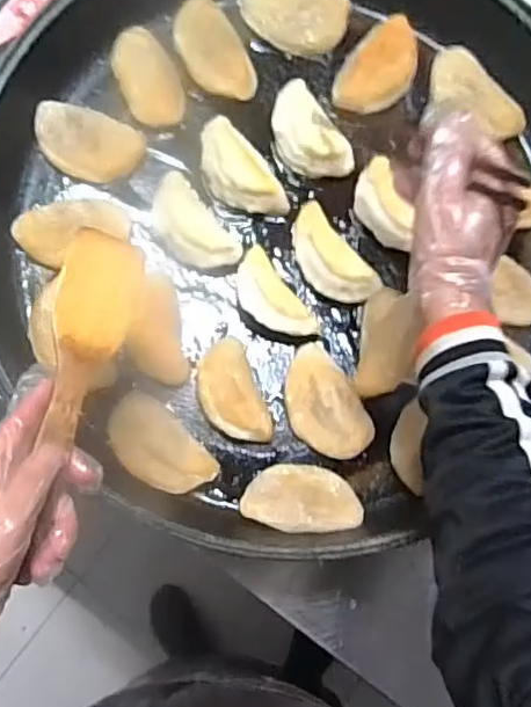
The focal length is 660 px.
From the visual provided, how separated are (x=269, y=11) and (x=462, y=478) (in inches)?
18.79

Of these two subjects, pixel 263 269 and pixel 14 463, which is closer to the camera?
pixel 14 463

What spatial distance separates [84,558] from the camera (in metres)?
1.279

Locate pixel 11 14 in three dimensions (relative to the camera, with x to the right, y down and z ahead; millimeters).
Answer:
(-215, -280, 589)

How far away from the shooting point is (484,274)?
44.4cm

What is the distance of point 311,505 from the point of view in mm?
543

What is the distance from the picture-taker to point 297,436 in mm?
567

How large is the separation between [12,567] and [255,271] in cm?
33.6

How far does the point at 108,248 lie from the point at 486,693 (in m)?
0.360

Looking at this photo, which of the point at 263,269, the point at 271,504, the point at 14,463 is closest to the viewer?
the point at 14,463

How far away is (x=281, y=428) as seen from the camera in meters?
0.570

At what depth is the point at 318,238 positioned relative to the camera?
59.6cm

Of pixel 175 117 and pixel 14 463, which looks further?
pixel 175 117

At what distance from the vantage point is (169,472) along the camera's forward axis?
0.542m

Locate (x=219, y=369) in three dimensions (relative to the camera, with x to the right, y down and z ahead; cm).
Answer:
(-4.0, 1.6, 56.5)

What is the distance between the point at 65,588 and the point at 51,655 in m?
0.140

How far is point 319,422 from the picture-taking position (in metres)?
0.567

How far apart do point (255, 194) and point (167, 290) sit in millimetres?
120

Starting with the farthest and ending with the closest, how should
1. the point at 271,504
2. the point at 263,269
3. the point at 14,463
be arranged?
1. the point at 263,269
2. the point at 271,504
3. the point at 14,463

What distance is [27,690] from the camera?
47.90 inches

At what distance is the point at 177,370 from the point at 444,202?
251mm

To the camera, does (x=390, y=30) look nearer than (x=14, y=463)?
No

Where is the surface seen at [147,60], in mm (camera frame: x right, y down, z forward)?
(-106, -255, 622)
